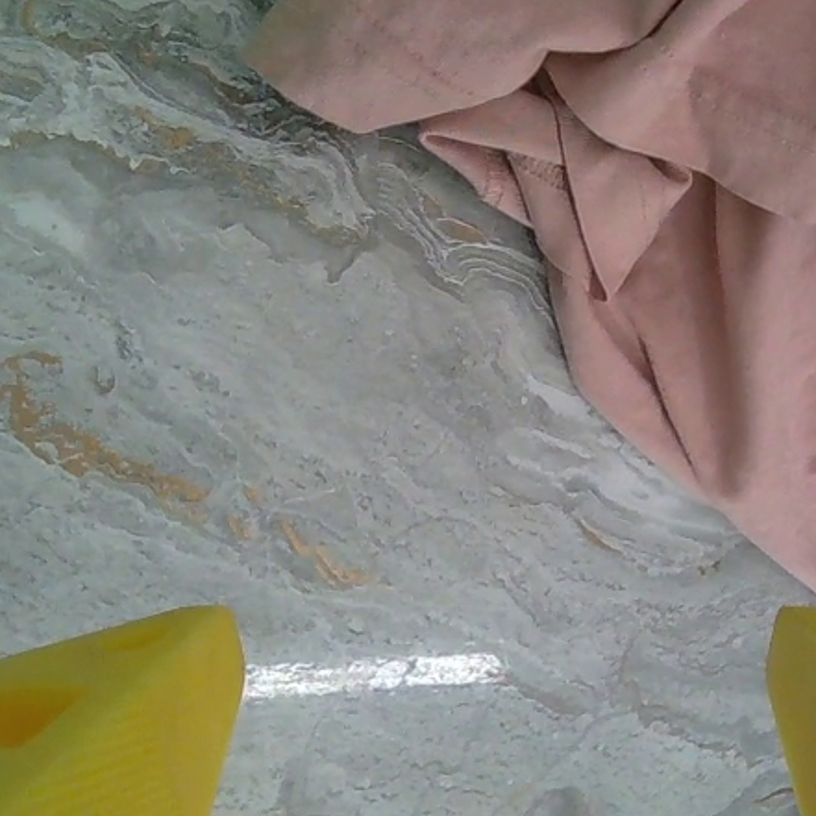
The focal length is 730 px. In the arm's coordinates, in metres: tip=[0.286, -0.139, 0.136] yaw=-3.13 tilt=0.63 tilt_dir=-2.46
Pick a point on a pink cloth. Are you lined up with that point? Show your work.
Pink cloth: at (783, 150)
Where the gripper would land if it went straight down: (282, 474)
Gap right in the image: about 0.122 m
Gap up in the image: about 0.089 m
Image right, in the arm's axes = (cos(yaw), sin(yaw)) = (cos(-3.13), sin(-3.13)) = (-1.000, -0.012)
Image up, in the arm's axes = (-sin(yaw), cos(yaw)) = (0.012, -1.000)
Move = gap right * image right + gap up * image up = 0.122 * (-1.000, -0.012) + 0.089 * (0.012, -1.000) = (-0.121, -0.090) m
Target = tip + move = (0.286, -0.139) + (-0.121, -0.090) = (0.165, -0.229) m
Length of the move = sqrt((-0.121)^2 + (-0.090)^2) = 0.151 m
Lined up (within 0.02 m)? 0.151 >= 0.02, so no
